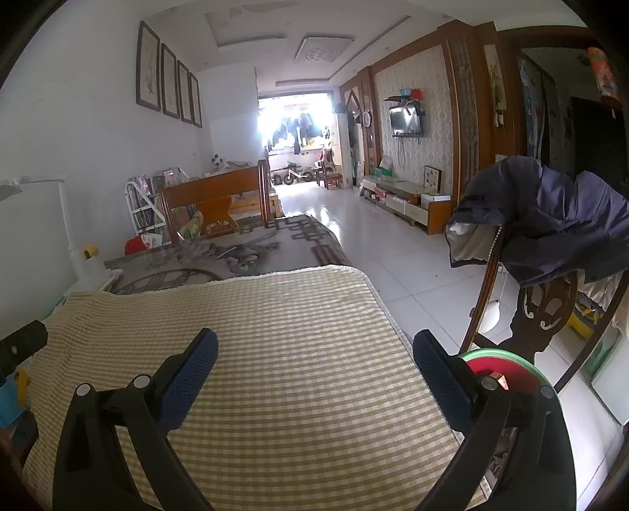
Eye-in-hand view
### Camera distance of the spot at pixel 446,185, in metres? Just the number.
2.379

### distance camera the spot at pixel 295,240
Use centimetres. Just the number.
62.6

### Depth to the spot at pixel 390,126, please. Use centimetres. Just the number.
311.5

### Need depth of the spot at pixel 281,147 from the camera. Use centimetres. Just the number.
478.4

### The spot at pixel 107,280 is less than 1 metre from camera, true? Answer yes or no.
yes

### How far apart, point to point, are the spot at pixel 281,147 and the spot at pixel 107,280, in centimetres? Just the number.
501.8

